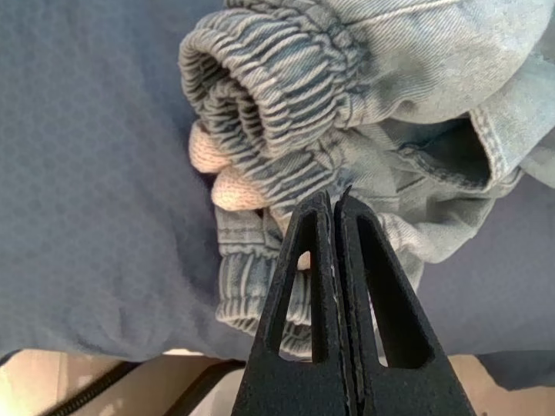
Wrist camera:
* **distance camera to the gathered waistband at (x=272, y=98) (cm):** 19.3
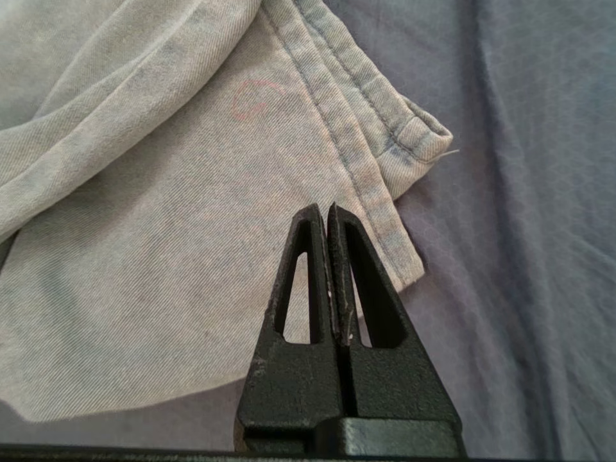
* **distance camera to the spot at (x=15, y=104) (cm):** 24.8
